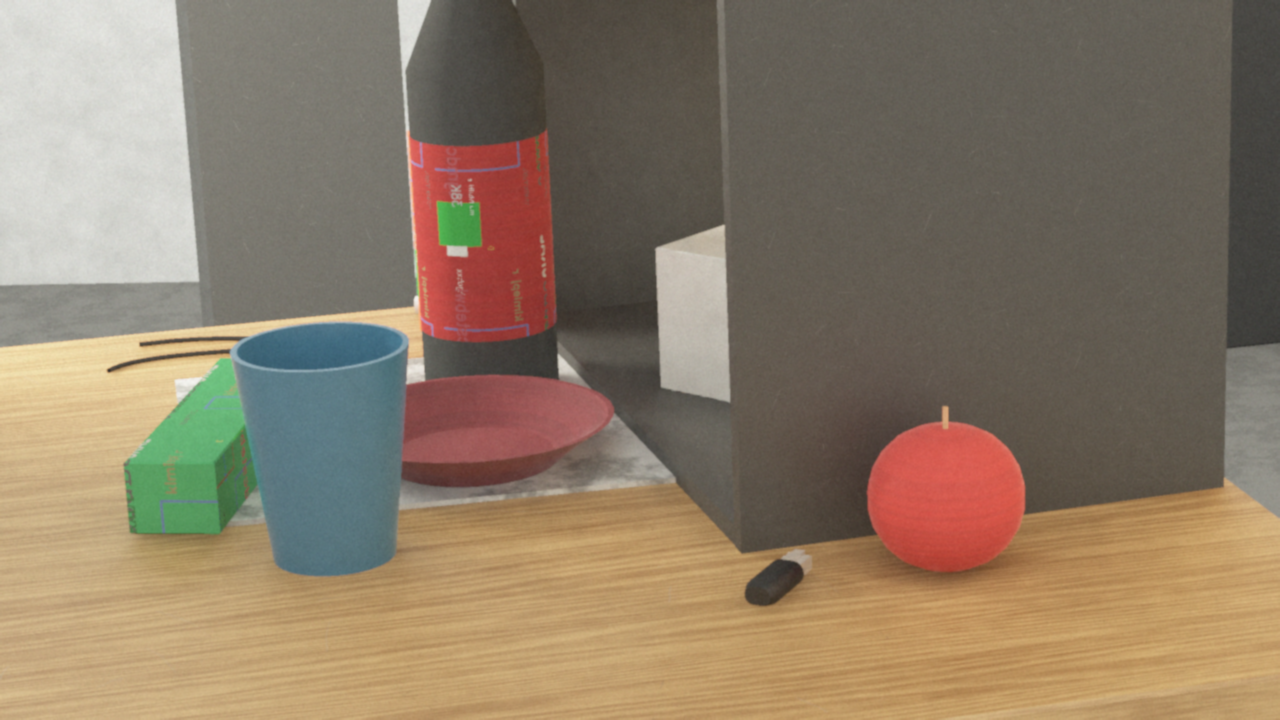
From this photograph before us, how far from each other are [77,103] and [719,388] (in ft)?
11.60

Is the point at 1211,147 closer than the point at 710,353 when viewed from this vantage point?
Yes

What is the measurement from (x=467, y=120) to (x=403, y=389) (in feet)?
0.78

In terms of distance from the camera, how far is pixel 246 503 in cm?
150.5

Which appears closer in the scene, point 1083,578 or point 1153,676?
point 1153,676

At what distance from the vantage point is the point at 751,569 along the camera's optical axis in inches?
54.83

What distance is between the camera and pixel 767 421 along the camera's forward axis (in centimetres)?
139.9

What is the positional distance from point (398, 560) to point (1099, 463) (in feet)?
1.14

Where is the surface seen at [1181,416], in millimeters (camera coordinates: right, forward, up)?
(267, 1460, -28)

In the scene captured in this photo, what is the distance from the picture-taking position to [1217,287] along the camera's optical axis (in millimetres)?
1446

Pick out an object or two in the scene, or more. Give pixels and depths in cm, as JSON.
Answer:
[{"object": "plate", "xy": [494, 428], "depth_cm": 159.5}]

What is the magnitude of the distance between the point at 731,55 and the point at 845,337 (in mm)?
149

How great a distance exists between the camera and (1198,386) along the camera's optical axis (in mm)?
1458

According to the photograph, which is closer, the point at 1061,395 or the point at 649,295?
the point at 1061,395

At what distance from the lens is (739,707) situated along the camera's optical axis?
123.7 cm

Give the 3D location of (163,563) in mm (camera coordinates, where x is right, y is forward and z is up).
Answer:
(-231, 1433, -99)

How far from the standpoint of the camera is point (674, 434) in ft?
5.12

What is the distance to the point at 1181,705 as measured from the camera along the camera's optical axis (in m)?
1.24
